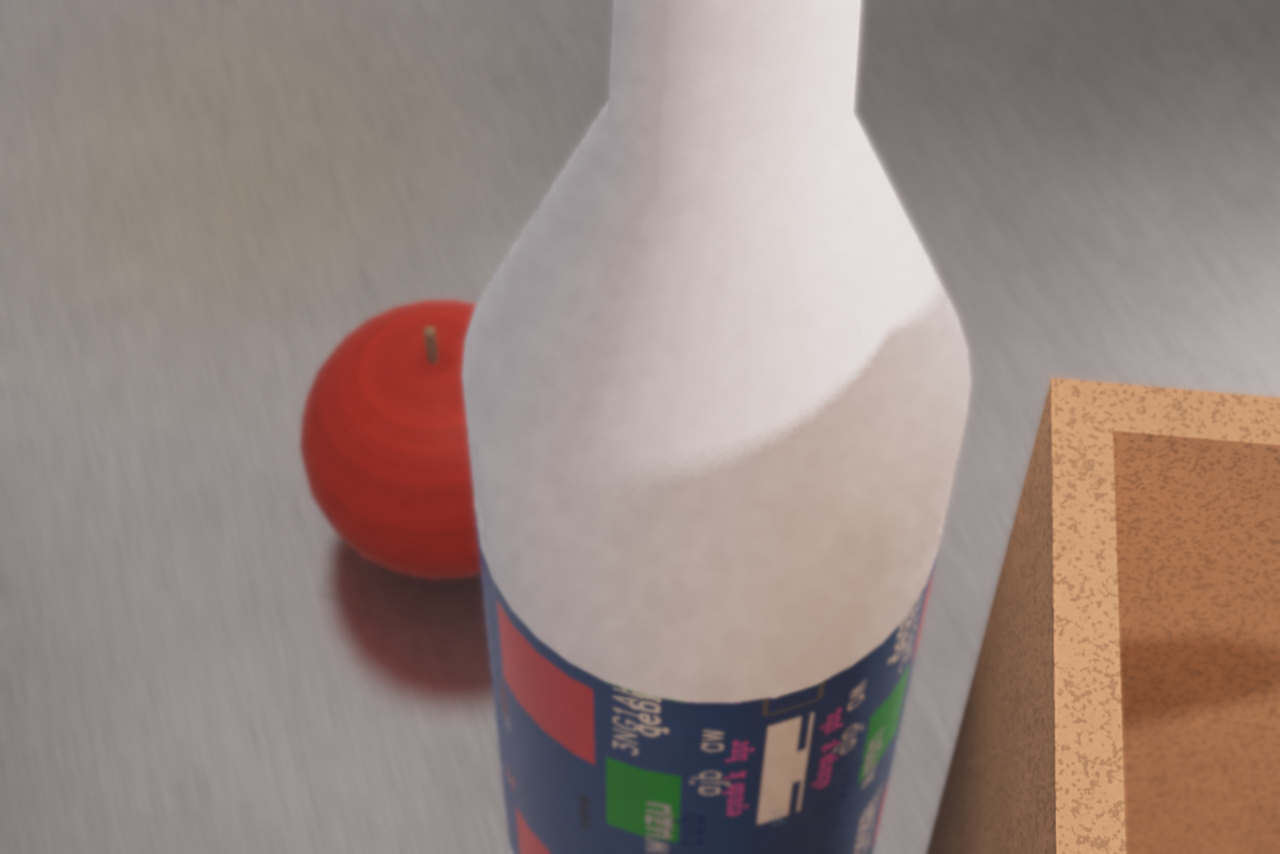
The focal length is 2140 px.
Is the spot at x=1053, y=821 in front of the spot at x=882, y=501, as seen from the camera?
yes

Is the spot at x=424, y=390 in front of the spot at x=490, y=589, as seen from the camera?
no

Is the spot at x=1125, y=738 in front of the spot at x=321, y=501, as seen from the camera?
yes

